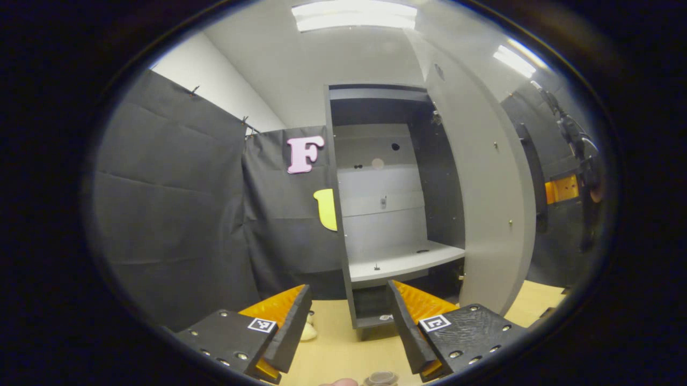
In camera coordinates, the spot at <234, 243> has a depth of 0.911 meters.
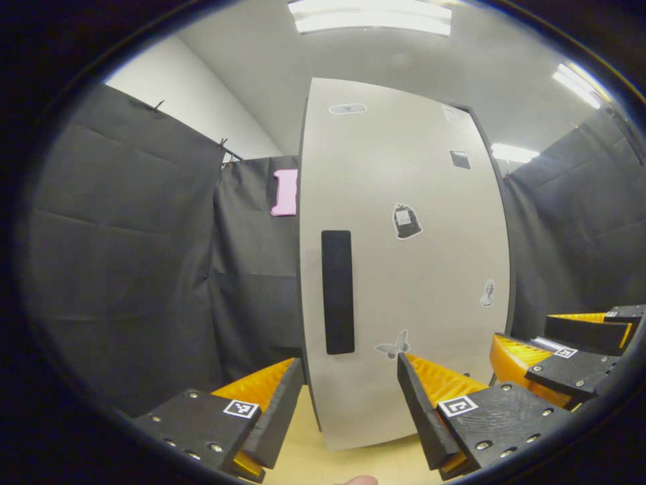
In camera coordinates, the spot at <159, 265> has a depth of 0.787 meters.
